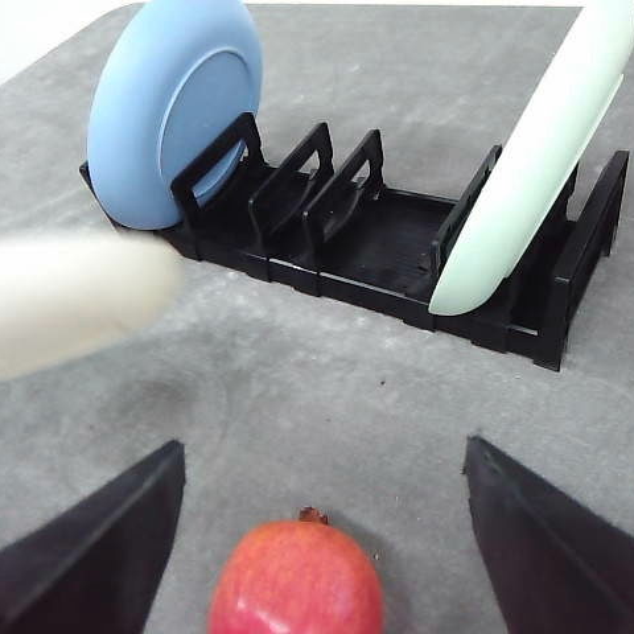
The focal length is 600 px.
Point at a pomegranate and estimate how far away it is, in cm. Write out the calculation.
Location: (296, 580)
Endpoints: (222, 570), (375, 570)
Span in pixels = 375 - 222 = 153 px
True span ≈ 6.7 cm
Distance from the camera = focal length * true span / span in pixels = 600 * 6.7 / 153 = 26.3 cm
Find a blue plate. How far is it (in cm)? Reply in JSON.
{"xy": [173, 114], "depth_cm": 41.6}
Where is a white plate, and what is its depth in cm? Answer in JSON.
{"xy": [21, 311], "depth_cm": 29.0}
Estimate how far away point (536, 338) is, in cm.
35.5
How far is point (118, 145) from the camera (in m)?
0.394
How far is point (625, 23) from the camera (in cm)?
25.9
